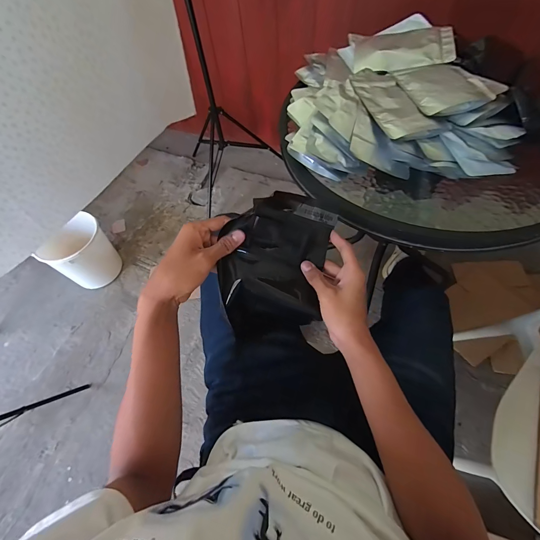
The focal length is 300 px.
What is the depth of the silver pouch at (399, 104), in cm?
54.5
